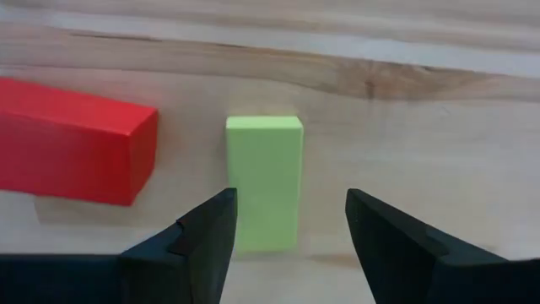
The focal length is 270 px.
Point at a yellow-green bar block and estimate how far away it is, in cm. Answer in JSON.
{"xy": [263, 181], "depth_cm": 11.2}
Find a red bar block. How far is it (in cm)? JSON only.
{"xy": [77, 143], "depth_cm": 8.4}
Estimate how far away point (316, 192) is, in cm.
13.3
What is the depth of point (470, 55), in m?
0.11
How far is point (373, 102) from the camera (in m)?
0.12
